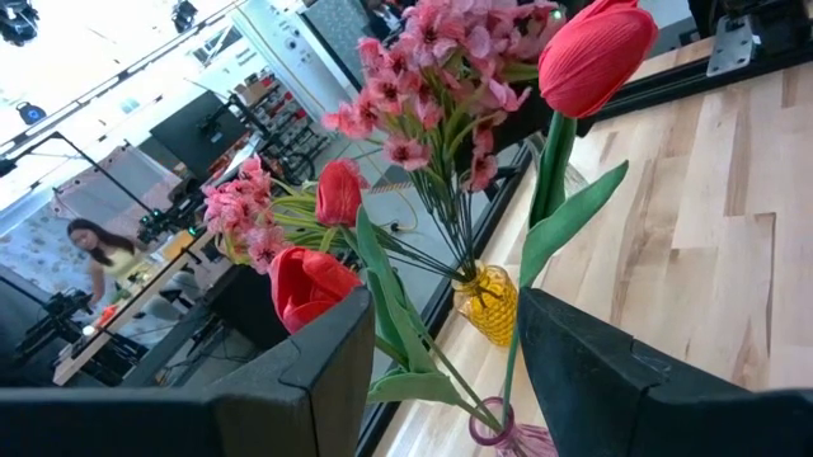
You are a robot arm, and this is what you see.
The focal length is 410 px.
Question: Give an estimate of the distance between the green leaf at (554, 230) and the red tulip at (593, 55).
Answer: About 76 mm apart.

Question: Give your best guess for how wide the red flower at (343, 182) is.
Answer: I'd say 30 mm.

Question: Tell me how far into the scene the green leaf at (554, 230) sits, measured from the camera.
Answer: Somewhere near 187 mm.

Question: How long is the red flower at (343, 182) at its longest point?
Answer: 48 mm or so.

